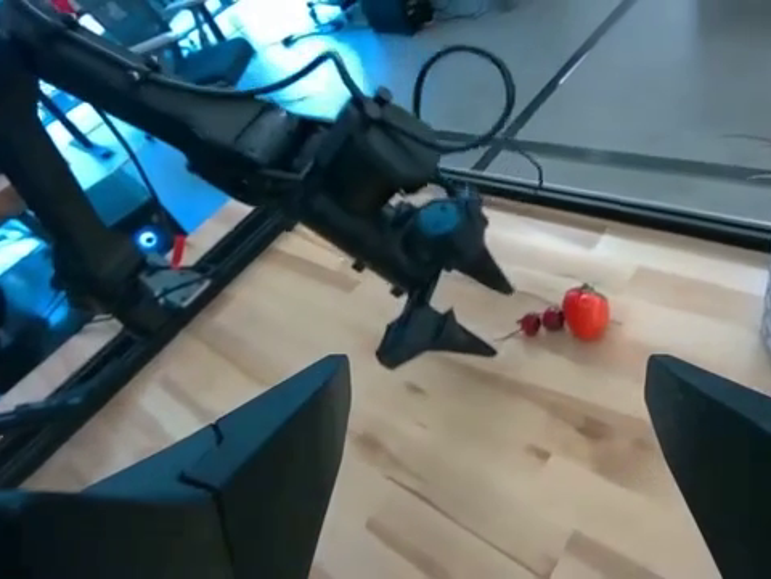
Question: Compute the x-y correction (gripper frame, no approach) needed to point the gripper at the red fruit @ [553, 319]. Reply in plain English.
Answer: Go 7.7 cm to the right and 15.5 cm down.

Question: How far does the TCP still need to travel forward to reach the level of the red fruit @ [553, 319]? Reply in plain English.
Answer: Something like 37.3 cm.

